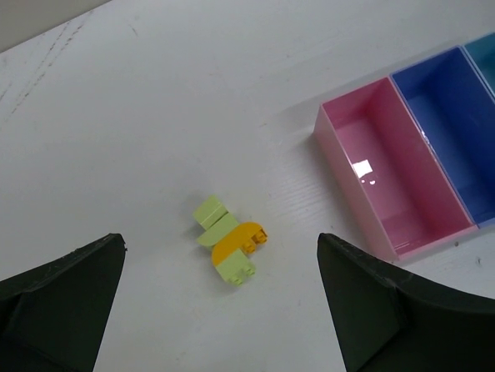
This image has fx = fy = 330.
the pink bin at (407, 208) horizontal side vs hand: right
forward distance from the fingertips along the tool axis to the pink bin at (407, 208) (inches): 5.6
